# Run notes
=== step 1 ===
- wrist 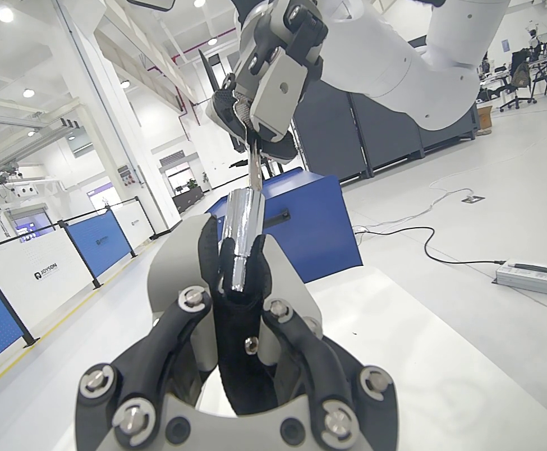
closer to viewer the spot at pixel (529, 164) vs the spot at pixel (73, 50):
spot at pixel (529, 164)
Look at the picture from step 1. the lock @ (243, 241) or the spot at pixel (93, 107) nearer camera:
lock @ (243, 241)
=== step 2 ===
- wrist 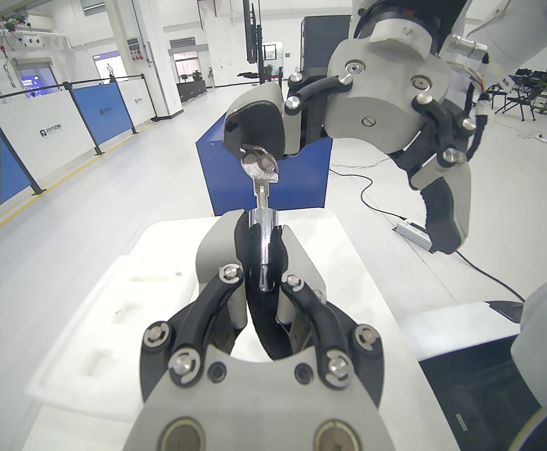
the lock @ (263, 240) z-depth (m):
0.12
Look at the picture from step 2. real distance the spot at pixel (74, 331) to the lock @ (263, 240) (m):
0.45
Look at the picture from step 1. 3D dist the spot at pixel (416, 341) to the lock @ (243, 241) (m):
0.37
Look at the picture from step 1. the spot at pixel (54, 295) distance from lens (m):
3.06
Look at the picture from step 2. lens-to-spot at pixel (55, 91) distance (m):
2.78
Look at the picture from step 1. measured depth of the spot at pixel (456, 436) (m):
0.25
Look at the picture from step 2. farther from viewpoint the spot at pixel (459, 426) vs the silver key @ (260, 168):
spot at pixel (459, 426)
